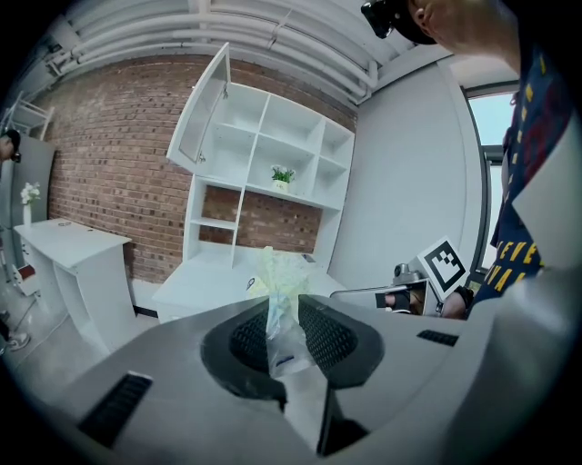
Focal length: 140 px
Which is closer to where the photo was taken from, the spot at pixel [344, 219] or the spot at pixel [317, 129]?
The spot at pixel [317, 129]

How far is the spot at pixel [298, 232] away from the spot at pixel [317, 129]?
88 centimeters

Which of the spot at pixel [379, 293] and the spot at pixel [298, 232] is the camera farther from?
The spot at pixel [298, 232]

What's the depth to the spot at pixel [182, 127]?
36 centimeters

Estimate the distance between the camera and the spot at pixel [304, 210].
126 centimeters

